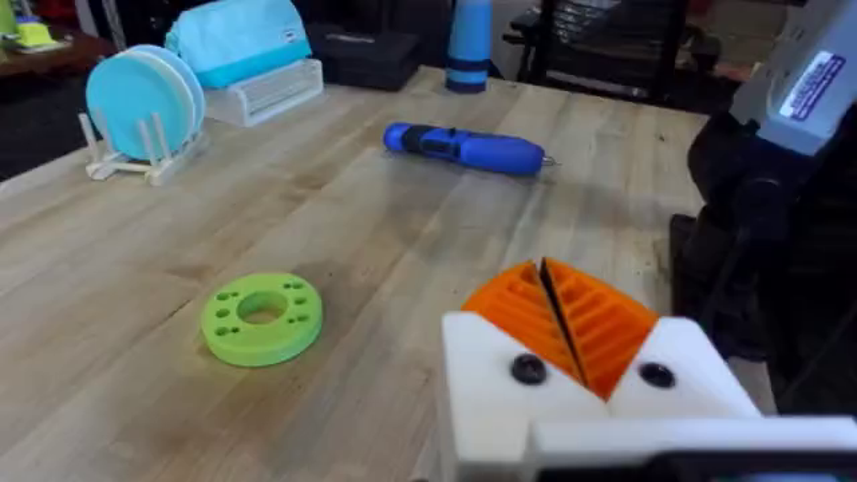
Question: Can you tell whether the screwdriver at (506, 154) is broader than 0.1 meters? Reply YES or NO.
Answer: NO

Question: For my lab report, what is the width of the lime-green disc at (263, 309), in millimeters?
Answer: 88 millimeters

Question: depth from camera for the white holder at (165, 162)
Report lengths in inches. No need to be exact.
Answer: 22 inches

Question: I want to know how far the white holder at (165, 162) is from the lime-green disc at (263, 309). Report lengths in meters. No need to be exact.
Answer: 0.28 meters

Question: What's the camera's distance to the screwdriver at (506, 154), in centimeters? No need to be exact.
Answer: 60 centimeters

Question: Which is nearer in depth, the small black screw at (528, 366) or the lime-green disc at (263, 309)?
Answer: The small black screw

